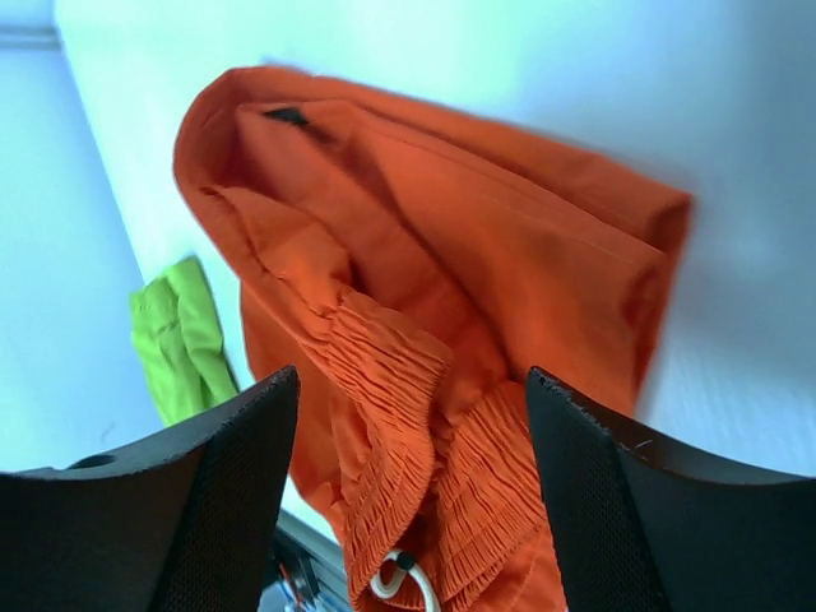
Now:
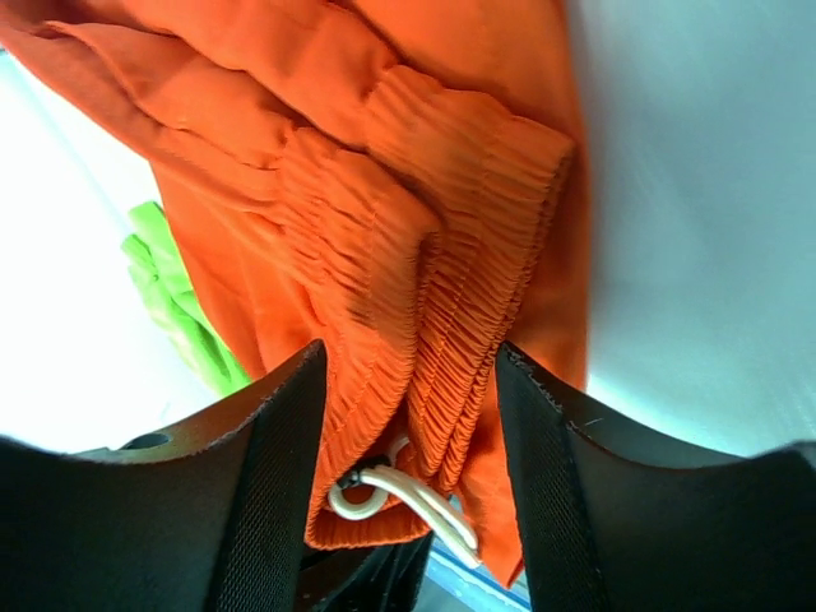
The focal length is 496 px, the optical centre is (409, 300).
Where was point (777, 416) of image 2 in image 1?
out of view
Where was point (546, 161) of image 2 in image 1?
hidden
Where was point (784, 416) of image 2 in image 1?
out of view
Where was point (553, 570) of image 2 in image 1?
on the gripper
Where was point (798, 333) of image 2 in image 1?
out of view
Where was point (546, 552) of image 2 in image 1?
on the gripper
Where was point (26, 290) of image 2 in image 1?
[1, 261]
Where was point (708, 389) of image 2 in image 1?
out of view
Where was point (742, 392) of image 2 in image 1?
out of view
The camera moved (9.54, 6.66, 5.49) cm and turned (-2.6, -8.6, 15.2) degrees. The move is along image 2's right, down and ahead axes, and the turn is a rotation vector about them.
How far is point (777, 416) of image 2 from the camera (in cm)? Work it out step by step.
Match in image 1: out of view, so can't triangulate
Depth by eye ≈ 11.6 cm
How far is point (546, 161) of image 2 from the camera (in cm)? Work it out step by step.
Match in image 1: hidden, so can't triangulate
Depth by eye ≈ 12.3 cm
